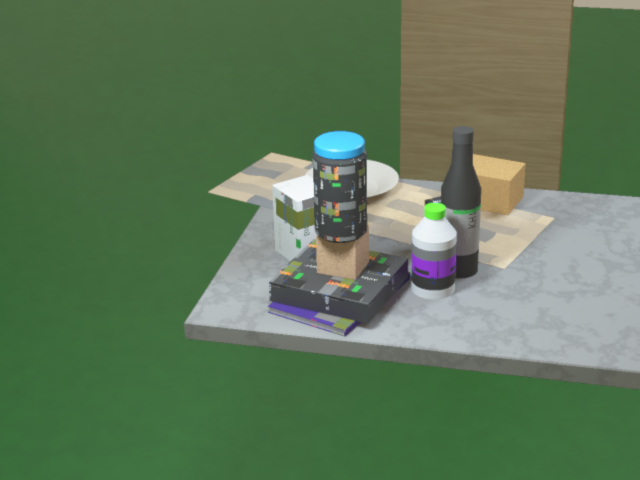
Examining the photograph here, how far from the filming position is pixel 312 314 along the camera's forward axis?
170.5 cm

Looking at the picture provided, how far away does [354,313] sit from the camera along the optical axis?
1.681 metres

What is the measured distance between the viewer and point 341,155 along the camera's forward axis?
5.341 feet

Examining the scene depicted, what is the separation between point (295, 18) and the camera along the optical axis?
20.239ft

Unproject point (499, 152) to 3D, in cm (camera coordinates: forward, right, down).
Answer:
(346.7, 52.3, -25.5)

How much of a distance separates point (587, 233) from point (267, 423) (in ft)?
4.409

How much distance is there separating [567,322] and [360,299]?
0.297 meters

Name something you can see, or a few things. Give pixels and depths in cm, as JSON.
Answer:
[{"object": "bottle", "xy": [463, 202], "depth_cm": 175.1}]

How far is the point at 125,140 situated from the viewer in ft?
15.604

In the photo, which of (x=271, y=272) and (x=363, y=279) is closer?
(x=363, y=279)

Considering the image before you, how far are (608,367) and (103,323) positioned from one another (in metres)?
2.178

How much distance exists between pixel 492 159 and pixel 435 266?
0.381 meters

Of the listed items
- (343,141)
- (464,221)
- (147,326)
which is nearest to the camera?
(343,141)

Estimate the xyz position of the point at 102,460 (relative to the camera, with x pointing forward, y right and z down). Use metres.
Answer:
(2.931, -0.535, 0.543)

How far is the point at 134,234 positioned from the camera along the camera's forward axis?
4.018 m

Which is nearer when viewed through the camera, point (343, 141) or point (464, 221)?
point (343, 141)

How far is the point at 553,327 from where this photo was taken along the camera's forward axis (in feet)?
5.510

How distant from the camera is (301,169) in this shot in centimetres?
218.4
